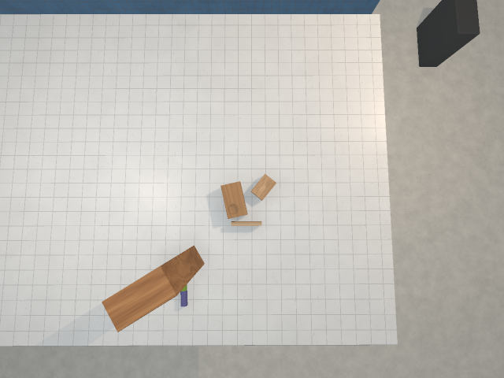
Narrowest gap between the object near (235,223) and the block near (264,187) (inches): 1.8
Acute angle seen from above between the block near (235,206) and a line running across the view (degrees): 77
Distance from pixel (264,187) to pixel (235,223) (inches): 4.1
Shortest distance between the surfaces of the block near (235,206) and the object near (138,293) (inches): 3.9
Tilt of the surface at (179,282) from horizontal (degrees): 90
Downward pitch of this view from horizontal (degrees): 85
